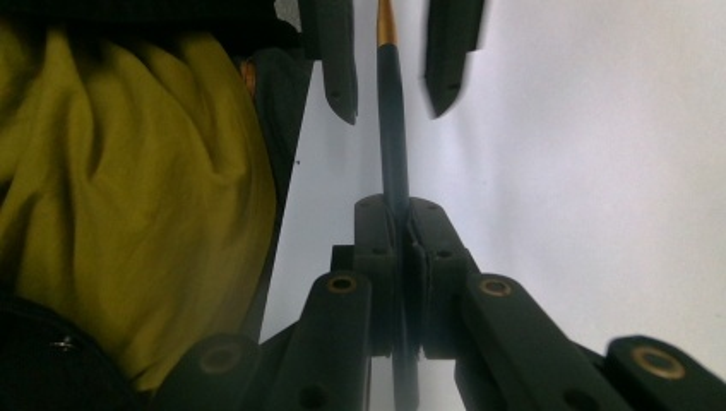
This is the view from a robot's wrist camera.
Which is more close to camera, point (36,60) or point (548,144)?
[A] point (548,144) [B] point (36,60)
-> A
hey which is further back, point (721,156) or the dark teal stick near (392,146)
[A] point (721,156) [B] the dark teal stick near (392,146)
-> A
Is point (437,237) more remote from the camera than point (168,110)?
[A] Yes [B] No
-> B
